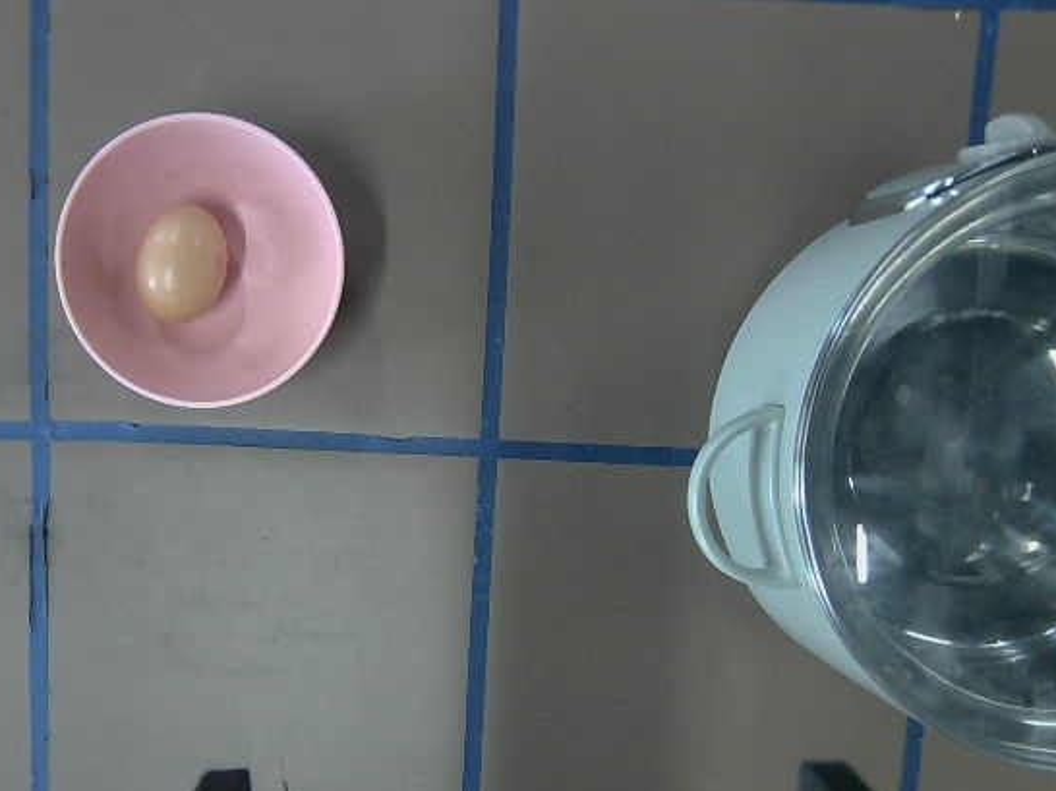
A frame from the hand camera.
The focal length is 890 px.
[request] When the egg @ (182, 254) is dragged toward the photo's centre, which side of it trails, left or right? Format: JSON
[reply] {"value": "left"}
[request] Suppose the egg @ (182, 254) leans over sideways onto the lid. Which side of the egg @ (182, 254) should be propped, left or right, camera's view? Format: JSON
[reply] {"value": "right"}
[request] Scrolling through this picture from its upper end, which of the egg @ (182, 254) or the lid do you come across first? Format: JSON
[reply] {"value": "the egg"}
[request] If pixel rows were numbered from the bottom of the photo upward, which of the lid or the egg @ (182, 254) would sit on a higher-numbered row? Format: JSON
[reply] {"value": "the egg"}
